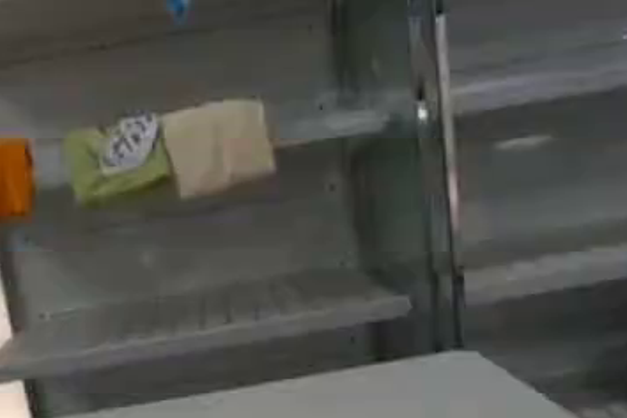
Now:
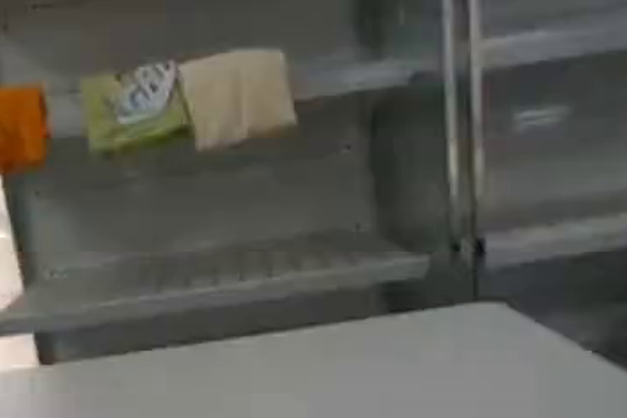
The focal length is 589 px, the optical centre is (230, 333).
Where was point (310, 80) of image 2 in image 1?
[290, 128]
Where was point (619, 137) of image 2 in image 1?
[591, 173]
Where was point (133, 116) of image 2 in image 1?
[117, 166]
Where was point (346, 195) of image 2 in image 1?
[329, 235]
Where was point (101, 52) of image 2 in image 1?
[87, 103]
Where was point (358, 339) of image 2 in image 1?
[337, 388]
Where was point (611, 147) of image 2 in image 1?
[585, 183]
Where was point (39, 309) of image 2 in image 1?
[28, 354]
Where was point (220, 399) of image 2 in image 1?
out of view
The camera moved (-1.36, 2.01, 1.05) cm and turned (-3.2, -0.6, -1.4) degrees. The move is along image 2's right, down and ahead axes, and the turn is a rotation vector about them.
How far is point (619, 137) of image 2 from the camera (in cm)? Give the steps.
Same point in image 1: (591, 173)
Lens distortion: small
Corrected for the turn = (591, 173) rotated by (3.2, 0.6, 1.4) degrees = (610, 145)
Parallax in x = 610 − 619 = -9 px, too small to triangulate
Depth by eye ≈ 142.5 cm
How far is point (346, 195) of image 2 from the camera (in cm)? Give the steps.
Same point in image 1: (329, 235)
Lens distortion: small
Corrected for the turn = (329, 235) rotated by (3.2, 0.6, 1.4) degrees = (339, 203)
Parallax in y = 203 − 195 = 8 px, too small to triangulate
Depth by eye ≈ 146.9 cm
